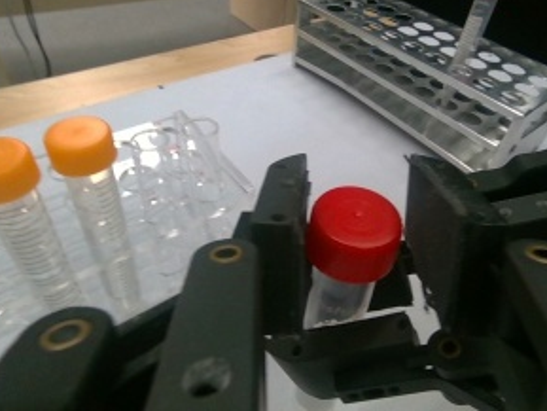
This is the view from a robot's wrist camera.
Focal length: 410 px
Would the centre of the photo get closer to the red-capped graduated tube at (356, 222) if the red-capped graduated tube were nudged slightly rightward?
No.

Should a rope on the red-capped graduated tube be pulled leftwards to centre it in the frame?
Yes.

